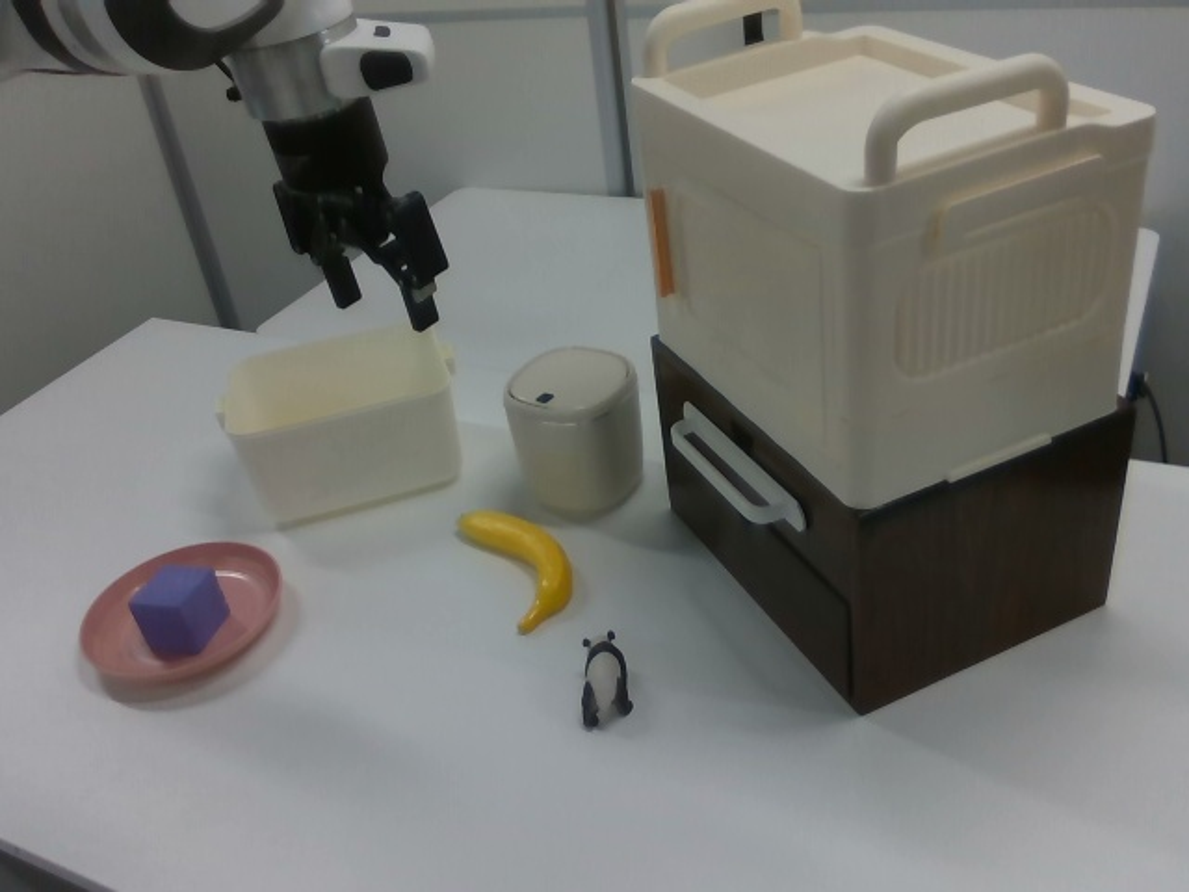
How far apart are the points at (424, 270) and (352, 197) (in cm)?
7.1
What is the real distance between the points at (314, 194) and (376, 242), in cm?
5.7
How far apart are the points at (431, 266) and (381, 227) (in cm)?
4.9
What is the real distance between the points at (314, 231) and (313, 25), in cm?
16.4
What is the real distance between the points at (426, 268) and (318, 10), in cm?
17.8
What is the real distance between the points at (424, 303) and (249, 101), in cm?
17.7
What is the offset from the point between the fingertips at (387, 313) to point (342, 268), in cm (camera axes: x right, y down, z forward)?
-3.7, -3.6, 1.1
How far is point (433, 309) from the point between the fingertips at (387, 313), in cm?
5.7
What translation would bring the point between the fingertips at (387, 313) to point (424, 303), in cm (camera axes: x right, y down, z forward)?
3.6, -0.1, -4.9
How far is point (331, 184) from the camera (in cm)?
76.2
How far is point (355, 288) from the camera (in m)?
0.89
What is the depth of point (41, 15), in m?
0.64
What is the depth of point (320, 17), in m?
0.71
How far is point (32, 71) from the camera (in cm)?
70.5
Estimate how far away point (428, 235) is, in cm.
78.0
